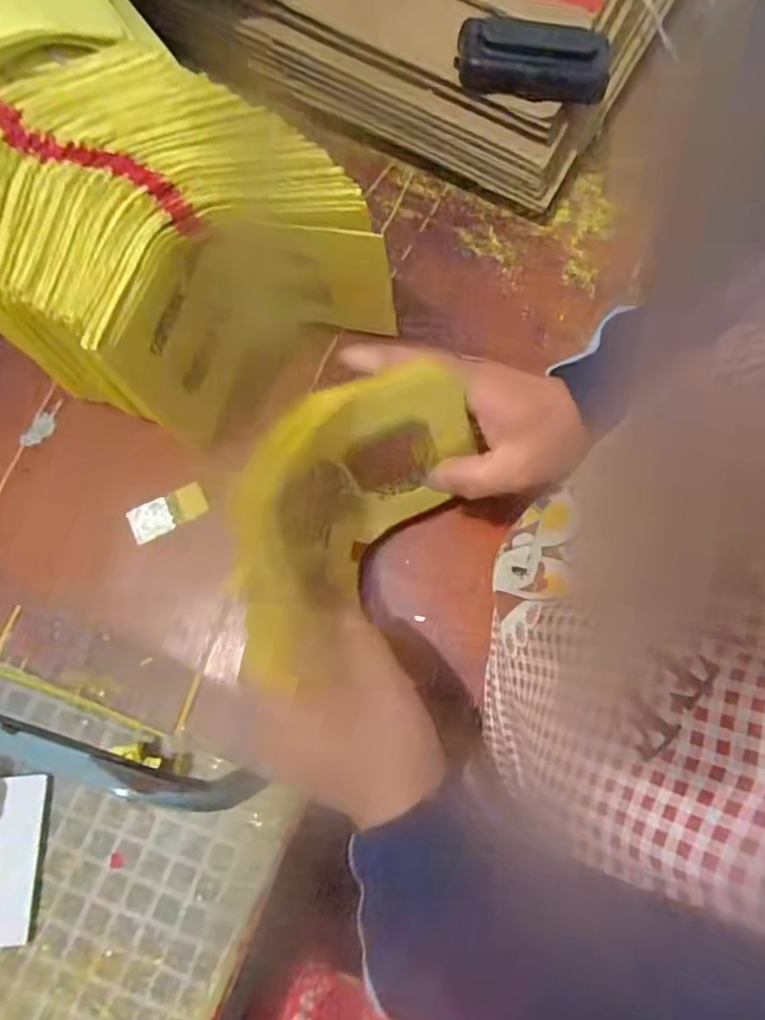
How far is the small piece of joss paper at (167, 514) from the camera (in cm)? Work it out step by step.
Opposite edges: (130, 530), (205, 495)
Actual size ≈ 5.7 cm
Apparent size = sqrt((205 - 130)^2 + (530 - 495)^2) = 83 px
Focal length ≈ 580 px
Distance = focal length * actual size / apparent size = 580 * 5.7 / 83 = 39.8 cm
